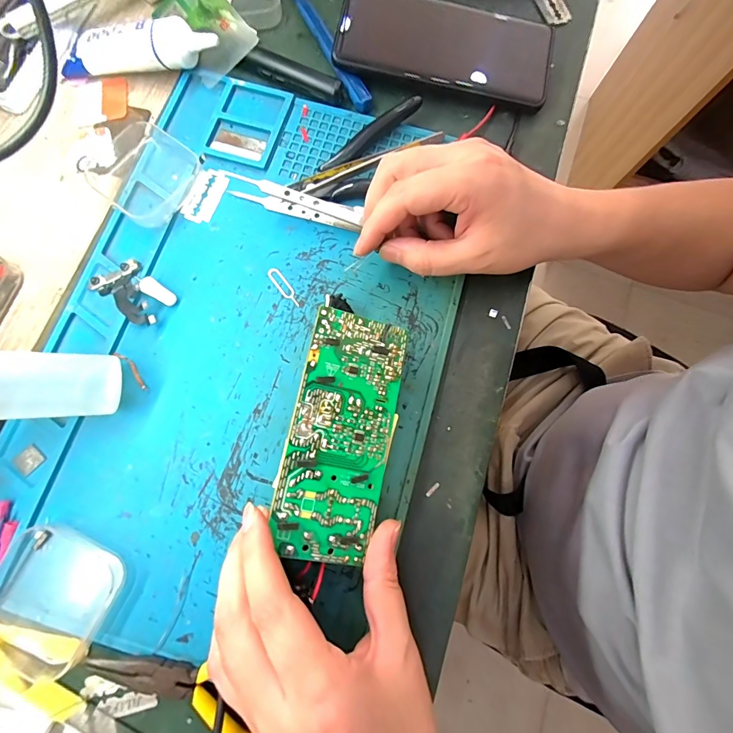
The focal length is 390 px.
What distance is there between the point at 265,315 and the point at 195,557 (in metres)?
0.15

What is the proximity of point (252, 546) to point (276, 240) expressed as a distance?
0.19 metres

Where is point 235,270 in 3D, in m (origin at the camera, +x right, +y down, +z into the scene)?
(-0.090, -0.067, 0.263)

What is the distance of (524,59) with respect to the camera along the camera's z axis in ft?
0.94

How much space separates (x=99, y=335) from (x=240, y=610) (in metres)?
0.19

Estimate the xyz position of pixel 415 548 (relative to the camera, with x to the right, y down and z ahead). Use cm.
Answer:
(3.0, 10.8, 23.6)

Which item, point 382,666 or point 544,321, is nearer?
point 382,666

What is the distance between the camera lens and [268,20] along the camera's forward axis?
12.06 inches

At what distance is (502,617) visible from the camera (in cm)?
40.2

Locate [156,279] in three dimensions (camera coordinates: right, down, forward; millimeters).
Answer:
(-142, -60, 256)

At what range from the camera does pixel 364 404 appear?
0.22 metres

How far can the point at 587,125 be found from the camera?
1104mm

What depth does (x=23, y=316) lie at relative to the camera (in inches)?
10.18

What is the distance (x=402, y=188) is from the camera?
20.9 centimetres

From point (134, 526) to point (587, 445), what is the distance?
13.81 inches

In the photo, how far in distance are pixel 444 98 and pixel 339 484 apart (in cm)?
29.2

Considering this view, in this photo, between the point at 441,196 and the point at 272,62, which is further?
the point at 272,62

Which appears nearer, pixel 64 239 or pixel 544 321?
pixel 64 239

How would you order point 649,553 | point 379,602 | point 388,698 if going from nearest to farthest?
point 388,698, point 379,602, point 649,553

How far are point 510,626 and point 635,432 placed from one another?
239mm

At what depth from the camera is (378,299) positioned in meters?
0.26

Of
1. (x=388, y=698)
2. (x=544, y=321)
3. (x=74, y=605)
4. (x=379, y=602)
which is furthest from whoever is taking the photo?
(x=544, y=321)

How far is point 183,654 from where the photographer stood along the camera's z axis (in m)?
0.22
